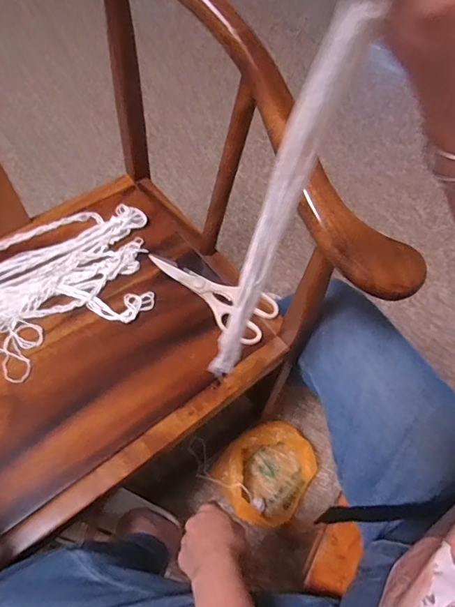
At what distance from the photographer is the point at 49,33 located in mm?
1755

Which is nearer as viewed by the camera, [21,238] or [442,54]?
[442,54]

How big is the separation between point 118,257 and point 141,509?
0.43 m

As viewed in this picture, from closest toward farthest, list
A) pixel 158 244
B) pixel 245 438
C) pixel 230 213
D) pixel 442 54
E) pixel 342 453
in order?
pixel 442 54, pixel 342 453, pixel 158 244, pixel 245 438, pixel 230 213

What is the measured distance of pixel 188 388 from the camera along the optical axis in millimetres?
585

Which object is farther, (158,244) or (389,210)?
(389,210)

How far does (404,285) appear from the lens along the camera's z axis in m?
0.43

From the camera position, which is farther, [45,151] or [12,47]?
[12,47]

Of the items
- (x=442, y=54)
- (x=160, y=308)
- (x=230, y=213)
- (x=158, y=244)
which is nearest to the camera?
(x=442, y=54)

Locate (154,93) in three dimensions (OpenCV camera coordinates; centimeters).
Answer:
(-25.5, -73.4, 155.9)

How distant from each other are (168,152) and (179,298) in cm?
94.1

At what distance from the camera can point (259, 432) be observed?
918 millimetres

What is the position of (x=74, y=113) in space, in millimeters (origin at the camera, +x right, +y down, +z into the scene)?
(-519, -644, 1509)

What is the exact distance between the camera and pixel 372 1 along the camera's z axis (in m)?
0.18

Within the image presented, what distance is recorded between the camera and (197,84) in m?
1.62

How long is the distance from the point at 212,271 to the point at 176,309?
9.4 cm

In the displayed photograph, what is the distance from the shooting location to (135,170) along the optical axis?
0.75m

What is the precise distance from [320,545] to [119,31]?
2.275 ft

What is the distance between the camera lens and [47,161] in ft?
4.60

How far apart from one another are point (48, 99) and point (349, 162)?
1051mm

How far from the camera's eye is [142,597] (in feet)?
1.33

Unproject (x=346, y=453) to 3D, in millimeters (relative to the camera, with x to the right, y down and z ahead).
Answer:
(147, 185, 552)

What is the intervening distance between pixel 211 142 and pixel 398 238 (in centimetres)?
67.6
